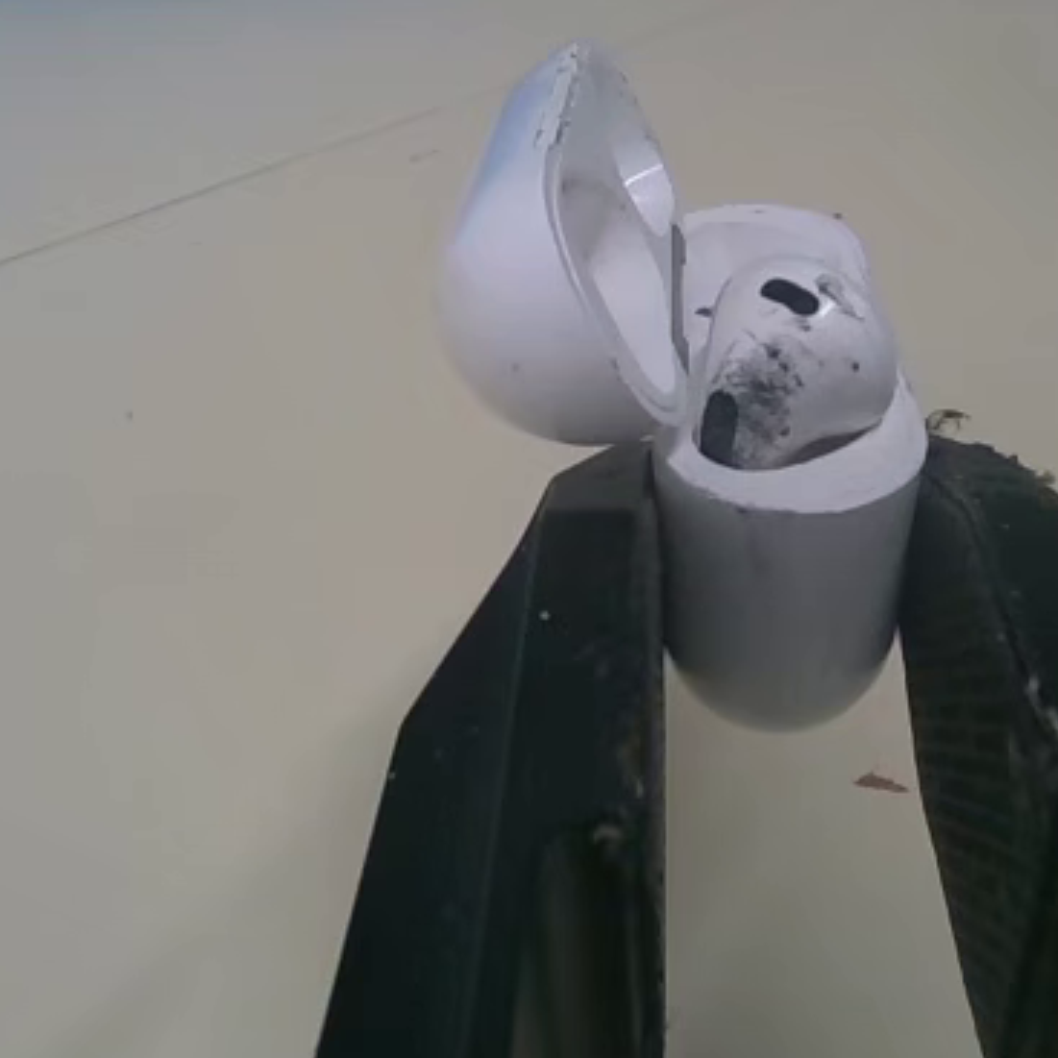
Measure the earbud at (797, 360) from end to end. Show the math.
Real span ≈ 1.5 cm
Opposite edges: (797, 258), (797, 462)
Span in pixels = 462 - 258 = 204 px
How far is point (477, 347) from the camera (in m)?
0.078
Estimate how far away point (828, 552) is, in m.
0.076
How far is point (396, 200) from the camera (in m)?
0.297
